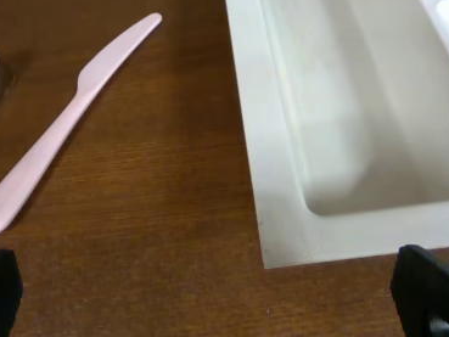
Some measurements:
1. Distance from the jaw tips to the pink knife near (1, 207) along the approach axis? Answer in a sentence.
Depth-wise, along the approach, the pink knife near (1, 207) lies in front of the fingers by 4.1 inches.
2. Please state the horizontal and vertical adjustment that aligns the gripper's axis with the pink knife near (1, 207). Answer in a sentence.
The in-plane displacement from the gripper axis to the pink knife near (1, 207) amounts to 4.5 inches to the left and 2.4 inches down.
